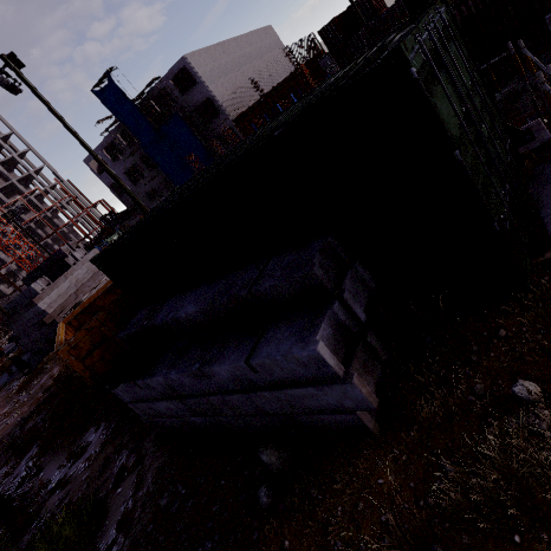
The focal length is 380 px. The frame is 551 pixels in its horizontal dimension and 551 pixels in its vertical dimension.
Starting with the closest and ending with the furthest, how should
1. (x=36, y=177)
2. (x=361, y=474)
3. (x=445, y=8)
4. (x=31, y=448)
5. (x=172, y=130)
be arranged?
(x=361, y=474) → (x=445, y=8) → (x=31, y=448) → (x=172, y=130) → (x=36, y=177)

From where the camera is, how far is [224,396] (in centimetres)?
433

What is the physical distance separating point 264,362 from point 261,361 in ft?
0.08

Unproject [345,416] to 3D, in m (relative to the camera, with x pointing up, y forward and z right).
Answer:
(-1.26, 3.50, 0.65)

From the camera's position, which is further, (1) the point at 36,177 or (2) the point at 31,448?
(1) the point at 36,177

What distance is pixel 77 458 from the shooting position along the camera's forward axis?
25.9ft

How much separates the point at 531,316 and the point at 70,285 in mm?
19153

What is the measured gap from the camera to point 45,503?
7.24 m

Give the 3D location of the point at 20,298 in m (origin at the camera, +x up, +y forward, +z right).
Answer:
(-0.97, 18.31, -11.72)

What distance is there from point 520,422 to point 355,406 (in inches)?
49.1

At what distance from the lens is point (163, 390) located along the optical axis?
5063mm

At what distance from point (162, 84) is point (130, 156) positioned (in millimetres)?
11920

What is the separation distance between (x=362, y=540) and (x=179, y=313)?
311cm

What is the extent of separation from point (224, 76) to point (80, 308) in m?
41.8

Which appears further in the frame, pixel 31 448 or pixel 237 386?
pixel 31 448

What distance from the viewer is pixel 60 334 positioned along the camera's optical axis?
909cm

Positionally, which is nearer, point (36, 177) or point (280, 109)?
point (280, 109)

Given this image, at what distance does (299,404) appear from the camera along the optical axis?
12.3 ft

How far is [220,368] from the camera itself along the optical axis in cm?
402

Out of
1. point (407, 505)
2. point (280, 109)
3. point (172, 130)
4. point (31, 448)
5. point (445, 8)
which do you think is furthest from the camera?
point (172, 130)

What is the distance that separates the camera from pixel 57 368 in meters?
14.9

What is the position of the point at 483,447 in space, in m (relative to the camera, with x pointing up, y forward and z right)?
(-1.23, 2.75, 1.50)

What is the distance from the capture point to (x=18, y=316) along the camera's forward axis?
18.4 metres
